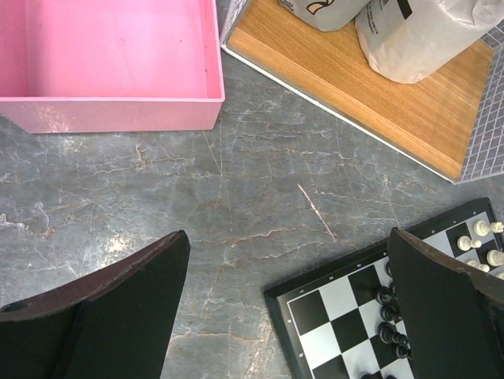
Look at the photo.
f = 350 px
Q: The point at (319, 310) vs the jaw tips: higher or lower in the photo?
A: In the photo, the point at (319, 310) appears lower than the jaw tips.
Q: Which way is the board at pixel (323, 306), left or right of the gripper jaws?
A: Right, judging by the image.
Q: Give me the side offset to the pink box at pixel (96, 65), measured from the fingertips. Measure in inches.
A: It's 7 inches left.
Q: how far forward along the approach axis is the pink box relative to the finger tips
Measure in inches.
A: That'd be 8 inches.
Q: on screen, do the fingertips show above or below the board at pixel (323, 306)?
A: In the picture, the fingertips are above the board at pixel (323, 306).
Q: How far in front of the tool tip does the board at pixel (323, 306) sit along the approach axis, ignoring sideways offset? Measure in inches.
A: 2 inches more.
